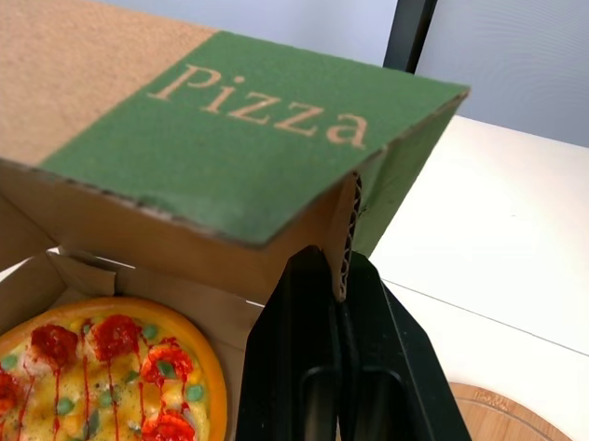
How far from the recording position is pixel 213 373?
0.752 feet

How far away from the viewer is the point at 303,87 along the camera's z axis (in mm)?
69

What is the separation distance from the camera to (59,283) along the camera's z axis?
26.3cm

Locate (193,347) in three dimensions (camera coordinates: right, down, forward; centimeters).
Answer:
(-6.6, 8.3, 23.6)

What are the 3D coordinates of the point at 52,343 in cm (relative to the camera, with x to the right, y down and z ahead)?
(-15.3, 7.8, 22.9)

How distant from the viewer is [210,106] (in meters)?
0.066

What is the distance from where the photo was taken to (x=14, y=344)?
229 mm

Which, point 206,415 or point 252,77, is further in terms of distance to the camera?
point 206,415

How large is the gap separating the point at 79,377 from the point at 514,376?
1.030 ft

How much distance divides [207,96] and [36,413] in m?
0.236

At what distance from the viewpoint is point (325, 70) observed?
0.244 ft

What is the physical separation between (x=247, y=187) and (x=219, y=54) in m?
0.035

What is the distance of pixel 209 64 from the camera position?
7.4 cm

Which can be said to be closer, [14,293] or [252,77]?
[252,77]

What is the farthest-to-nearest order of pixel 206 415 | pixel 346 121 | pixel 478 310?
pixel 478 310 → pixel 206 415 → pixel 346 121

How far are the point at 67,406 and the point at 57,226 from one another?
108 mm

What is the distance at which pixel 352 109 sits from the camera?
0.065 m

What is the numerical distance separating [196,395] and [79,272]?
121 millimetres

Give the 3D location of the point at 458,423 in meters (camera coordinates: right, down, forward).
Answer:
(0.025, 0.031, 0.055)

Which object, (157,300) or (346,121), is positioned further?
(157,300)

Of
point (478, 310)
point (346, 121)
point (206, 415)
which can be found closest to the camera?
point (346, 121)

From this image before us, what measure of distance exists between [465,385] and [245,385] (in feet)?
0.882

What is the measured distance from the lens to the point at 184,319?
0.803ft
